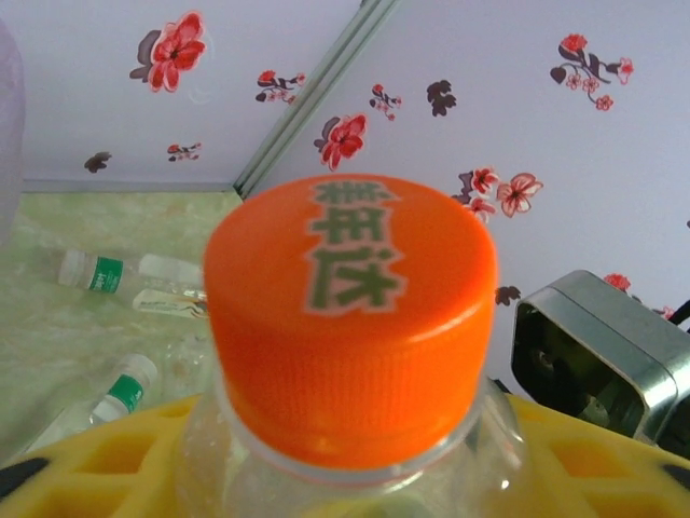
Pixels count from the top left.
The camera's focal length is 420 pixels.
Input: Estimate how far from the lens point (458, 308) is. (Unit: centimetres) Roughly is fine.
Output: 5 cm.
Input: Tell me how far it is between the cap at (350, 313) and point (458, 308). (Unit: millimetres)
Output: 14 mm.
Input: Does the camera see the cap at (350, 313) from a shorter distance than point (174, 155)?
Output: Yes.
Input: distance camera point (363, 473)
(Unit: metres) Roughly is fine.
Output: 0.06 m.
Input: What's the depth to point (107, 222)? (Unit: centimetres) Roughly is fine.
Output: 58 cm.
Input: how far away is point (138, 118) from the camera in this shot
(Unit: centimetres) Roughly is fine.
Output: 60 cm.
